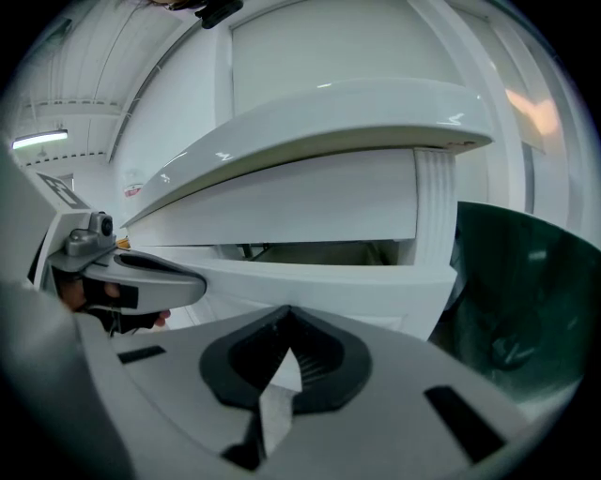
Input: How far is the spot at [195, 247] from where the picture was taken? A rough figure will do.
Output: 9 inches.
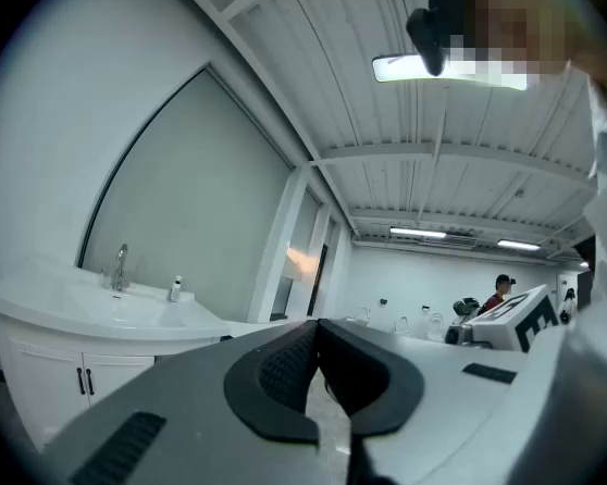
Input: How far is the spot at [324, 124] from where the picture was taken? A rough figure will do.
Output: 64 inches.
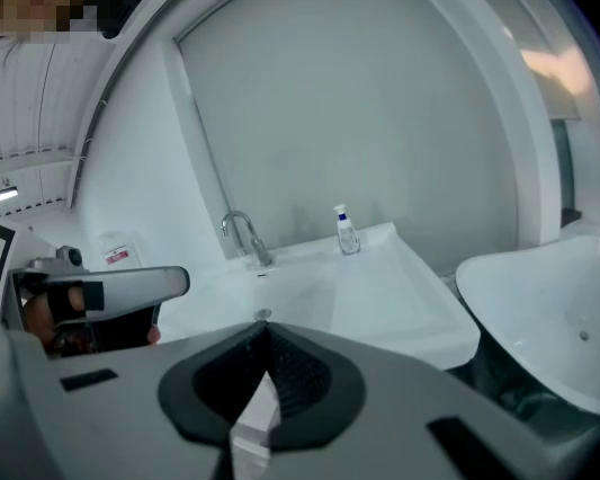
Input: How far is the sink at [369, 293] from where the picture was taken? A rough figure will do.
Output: 13 inches.
